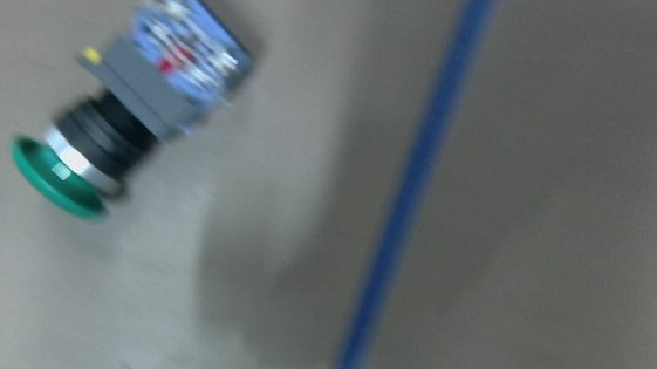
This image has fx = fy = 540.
The real-world length of the green cap at (x=36, y=159) comes to approximately 0.036 m.
In camera coordinates, the green cap at (x=36, y=159) has a depth of 0.176 m.
